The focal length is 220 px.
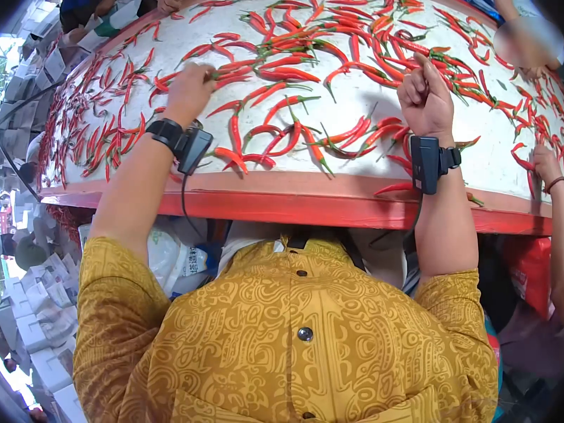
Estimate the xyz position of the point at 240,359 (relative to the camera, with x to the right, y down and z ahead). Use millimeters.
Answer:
(-33, 117, 141)

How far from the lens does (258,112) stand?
34.1cm

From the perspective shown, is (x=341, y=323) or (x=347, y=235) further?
(x=347, y=235)

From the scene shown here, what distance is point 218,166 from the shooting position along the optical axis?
35.4cm

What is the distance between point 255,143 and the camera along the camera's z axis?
0.343 metres

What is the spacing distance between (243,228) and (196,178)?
15.9 cm

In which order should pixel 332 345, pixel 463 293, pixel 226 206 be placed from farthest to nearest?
1. pixel 226 206
2. pixel 463 293
3. pixel 332 345

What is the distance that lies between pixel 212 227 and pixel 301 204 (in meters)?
0.469

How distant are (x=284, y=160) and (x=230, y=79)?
19.3 centimetres

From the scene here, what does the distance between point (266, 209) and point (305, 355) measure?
0.726 ft

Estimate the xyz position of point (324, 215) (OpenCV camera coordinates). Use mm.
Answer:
(62, 6, 318)

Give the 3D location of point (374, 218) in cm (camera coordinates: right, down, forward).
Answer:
(13.9, 1.0, 30.3)

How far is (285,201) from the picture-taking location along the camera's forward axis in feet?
1.062

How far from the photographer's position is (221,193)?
33.4 cm

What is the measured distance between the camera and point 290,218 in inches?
12.80

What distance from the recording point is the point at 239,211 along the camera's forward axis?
1.089 feet

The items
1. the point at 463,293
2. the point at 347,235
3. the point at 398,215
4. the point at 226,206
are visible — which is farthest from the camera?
the point at 347,235

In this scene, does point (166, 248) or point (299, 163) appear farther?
point (166, 248)

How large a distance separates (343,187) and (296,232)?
145mm

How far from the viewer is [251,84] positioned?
1.118ft

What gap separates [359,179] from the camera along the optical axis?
317 millimetres

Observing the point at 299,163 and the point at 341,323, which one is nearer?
the point at 341,323

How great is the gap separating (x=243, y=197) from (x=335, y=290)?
0.202 metres
